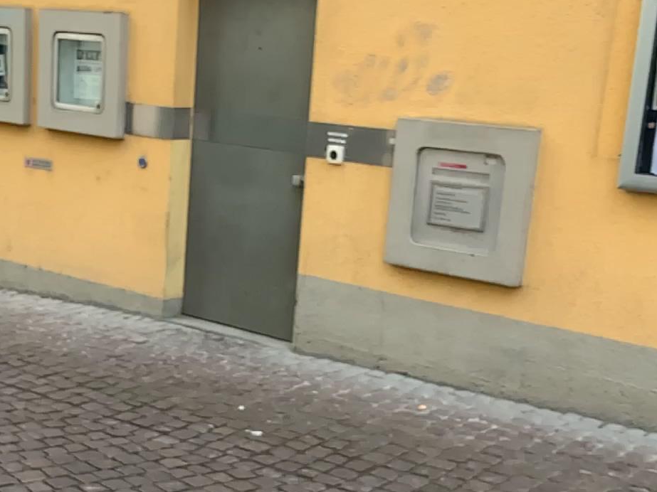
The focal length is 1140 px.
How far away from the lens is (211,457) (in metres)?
4.06

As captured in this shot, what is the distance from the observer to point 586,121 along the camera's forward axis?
515cm

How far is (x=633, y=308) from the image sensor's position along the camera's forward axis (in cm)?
502

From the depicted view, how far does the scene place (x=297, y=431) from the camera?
447 cm

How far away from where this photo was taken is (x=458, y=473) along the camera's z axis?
13.5 ft
